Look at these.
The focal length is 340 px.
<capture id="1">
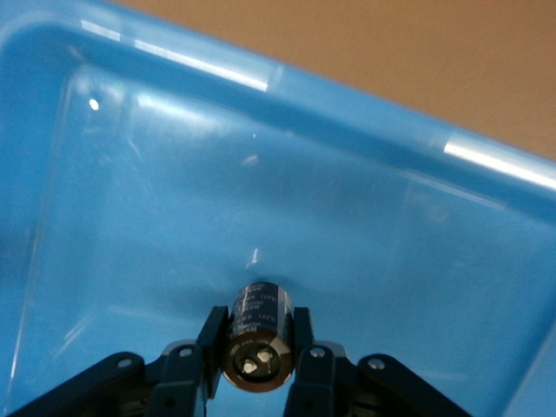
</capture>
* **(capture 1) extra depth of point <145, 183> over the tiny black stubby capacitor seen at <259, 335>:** 40 mm
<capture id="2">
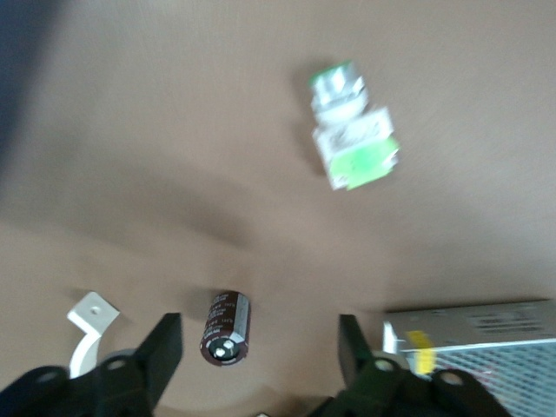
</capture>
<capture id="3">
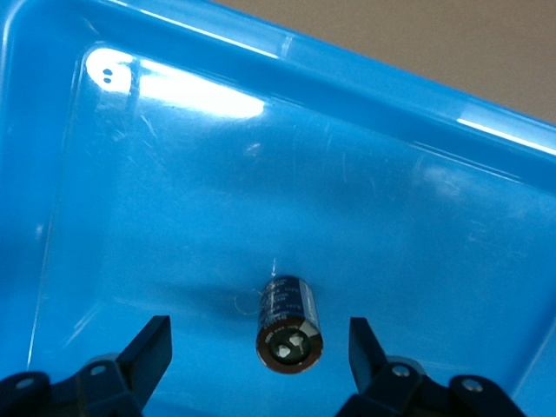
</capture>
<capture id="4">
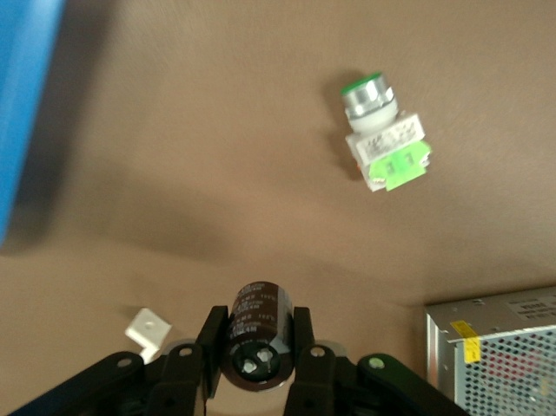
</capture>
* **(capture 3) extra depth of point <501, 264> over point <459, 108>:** 47 mm
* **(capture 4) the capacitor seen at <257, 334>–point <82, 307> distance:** 185 mm
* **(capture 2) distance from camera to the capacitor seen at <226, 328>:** 205 mm
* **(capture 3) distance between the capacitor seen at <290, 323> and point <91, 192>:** 120 mm
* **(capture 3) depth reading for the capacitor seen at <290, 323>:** 148 mm
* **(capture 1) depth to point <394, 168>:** 170 mm
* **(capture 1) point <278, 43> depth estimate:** 157 mm
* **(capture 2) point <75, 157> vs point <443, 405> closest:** point <443, 405>
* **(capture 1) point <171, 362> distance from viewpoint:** 113 mm
